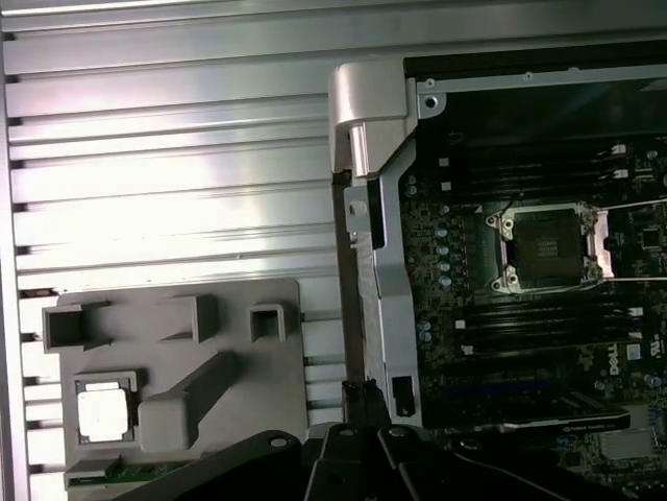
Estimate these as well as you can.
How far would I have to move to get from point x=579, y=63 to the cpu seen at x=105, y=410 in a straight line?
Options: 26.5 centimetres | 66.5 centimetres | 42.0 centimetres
42.0 centimetres
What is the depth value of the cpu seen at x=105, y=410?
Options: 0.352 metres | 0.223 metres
0.352 metres
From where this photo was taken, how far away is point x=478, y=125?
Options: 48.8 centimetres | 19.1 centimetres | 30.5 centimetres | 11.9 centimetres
30.5 centimetres
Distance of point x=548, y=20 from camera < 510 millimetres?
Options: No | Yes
Yes
